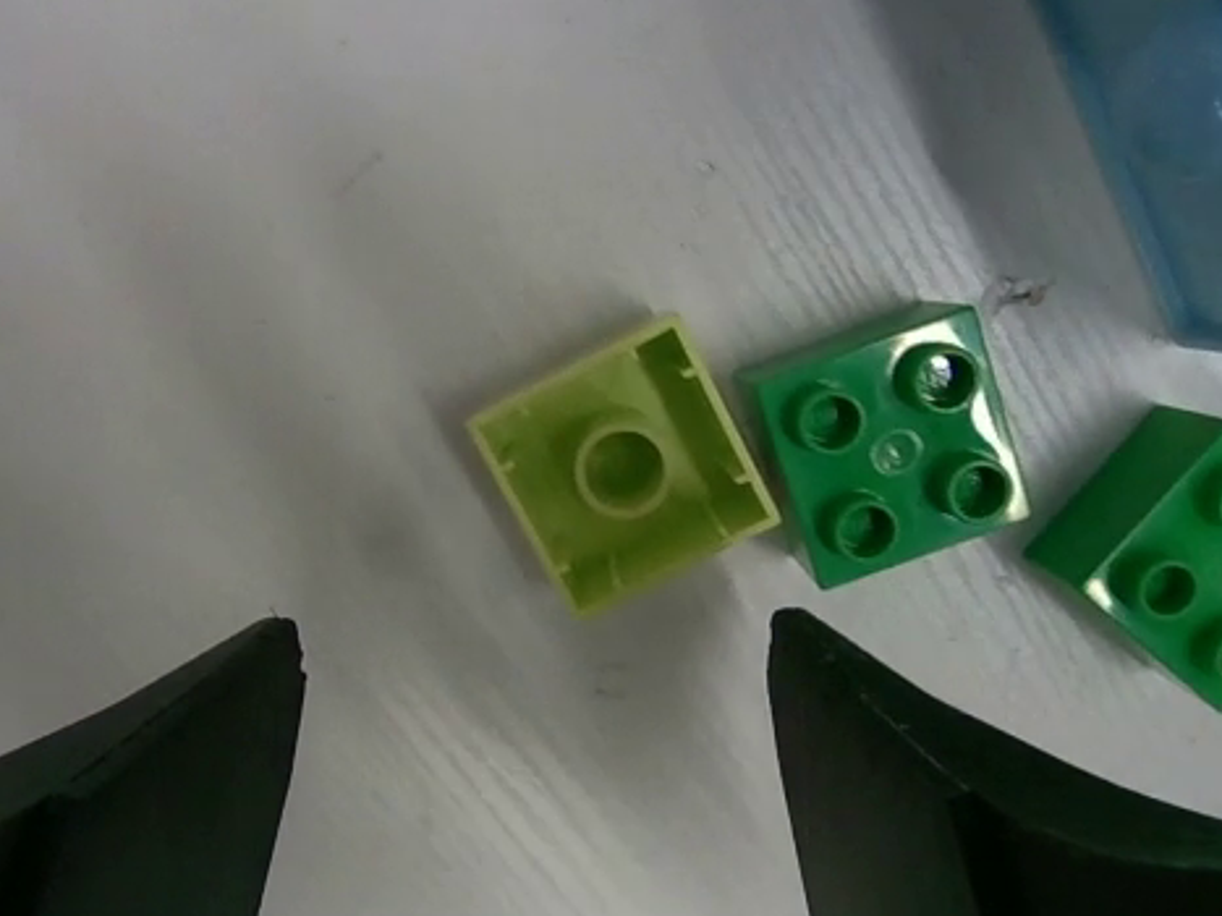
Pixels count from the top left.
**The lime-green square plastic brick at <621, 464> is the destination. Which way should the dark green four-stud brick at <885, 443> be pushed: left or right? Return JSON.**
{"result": "left"}

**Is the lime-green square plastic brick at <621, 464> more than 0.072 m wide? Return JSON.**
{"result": false}

